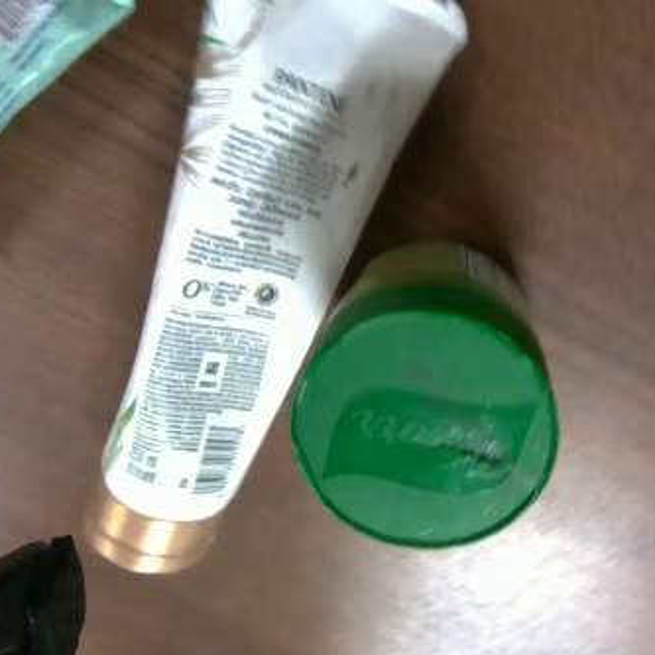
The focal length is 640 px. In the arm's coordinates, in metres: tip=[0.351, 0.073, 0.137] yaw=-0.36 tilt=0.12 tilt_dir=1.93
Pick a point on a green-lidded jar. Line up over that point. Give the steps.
Green-lidded jar: pixel (427, 429)
Where the gripper would land: (401, 409)
Gap right in the image ≈ 0.006 m
Gap up in the image ≈ -0.005 m
Image right, in the arm's axes = (cos(yaw), sin(yaw)) = (cos(-0.36), sin(-0.36)) = (0.936, -0.352)
Image up, in the arm's axes = (-sin(yaw), cos(yaw)) = (0.352, 0.936)
Move = gap right · image right + gap up · image up = 0.006 · (0.936, -0.352) + (-0.005) · (0.352, 0.936) = (0.004, -0.007) m
Goal = tip + move = (0.351, 0.073) + (0.004, -0.007) = (0.355, 0.066) m
Distance to move = √(0.004² + (-0.007)²) = 0.008 m
Lined up before moving (within 0.02 m)? 0.008 < 0.02, so yes
